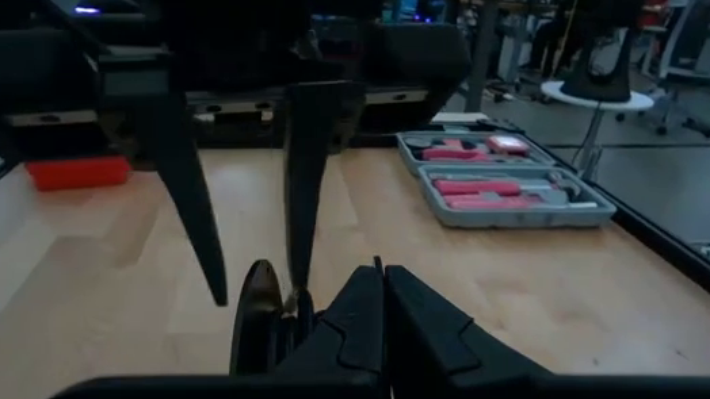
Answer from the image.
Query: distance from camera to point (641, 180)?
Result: Looks like 104.1 in.
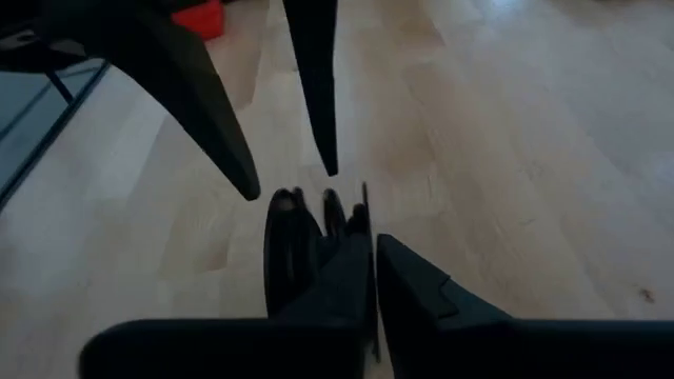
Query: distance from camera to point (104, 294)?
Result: Looks like 7.5 in.
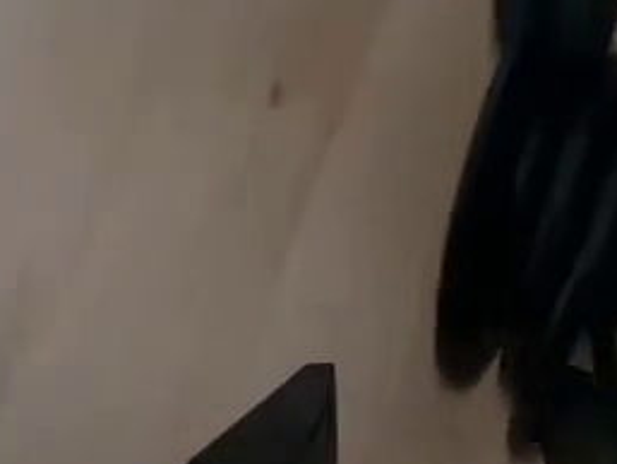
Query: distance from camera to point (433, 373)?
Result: Looks like 5.9 in.
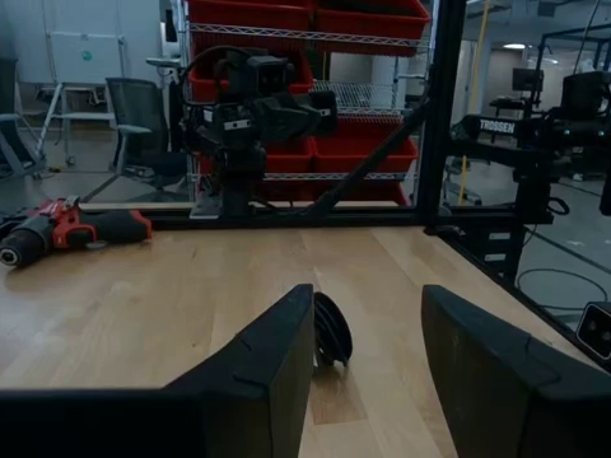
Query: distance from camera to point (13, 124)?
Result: Looks like 100.7 in.
